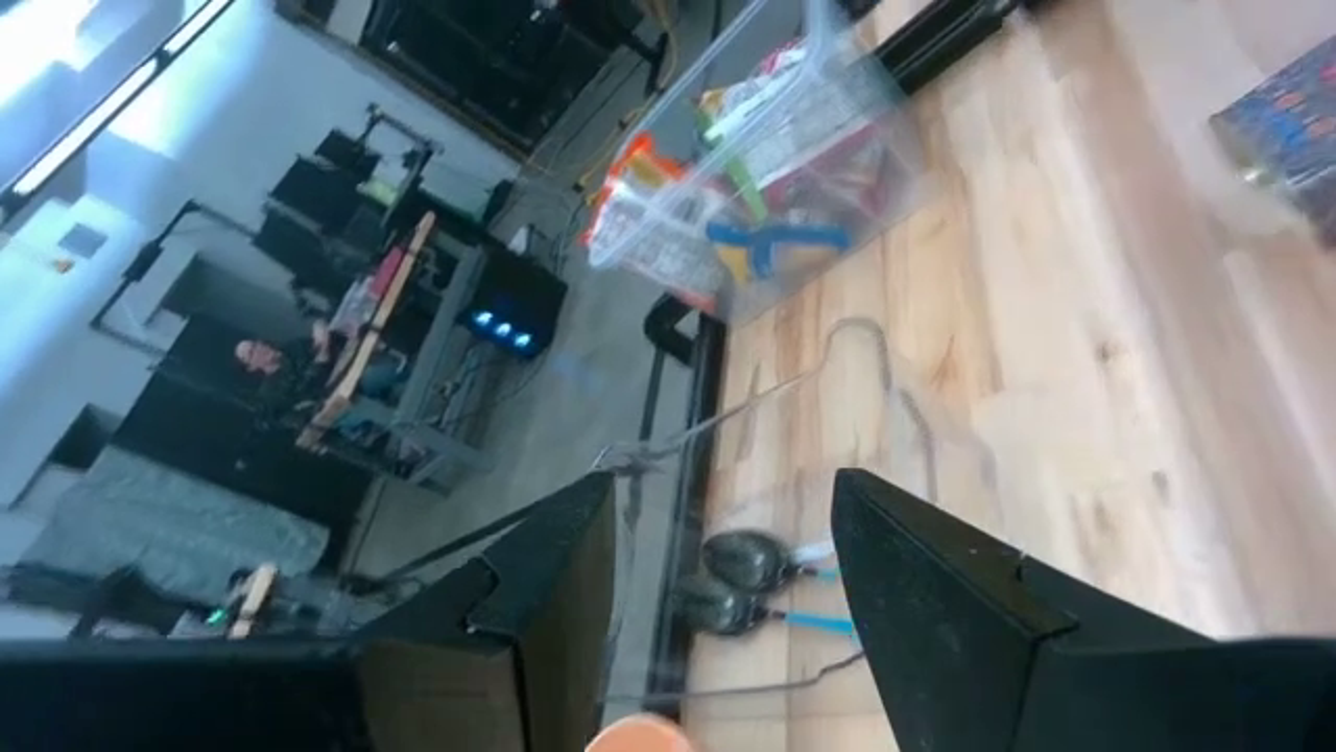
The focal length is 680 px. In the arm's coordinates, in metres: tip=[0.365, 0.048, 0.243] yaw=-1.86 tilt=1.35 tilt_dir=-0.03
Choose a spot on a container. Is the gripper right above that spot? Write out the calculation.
Container: pixel (777, 138)
Going straight down, the gripper lands: below the image
Offset right in the image ≈ -0.023 m
Offset up in the image ≈ 0.402 m
Image right, in the arm's axes = (cos(yaw), sin(yaw)) = (cos(-1.86), sin(-1.86)) = (-0.285, -0.958)
Image up, in the arm's axes = (-sin(yaw), cos(yaw)) = (0.958, -0.285)
Move = offset right × image right + offset up × image up = -0.023 × (-0.285, -0.958) + 0.402 × (0.958, -0.285) = (0.392, -0.093) m
New position = tip + move = (0.365, 0.048) + (0.392, -0.093) = (0.757, -0.045) m
Distance to move = √(0.392² + (-0.093)²) = 0.403 m
Lined up (within 0.02 m)? 0.403 ≥ 0.02, so no
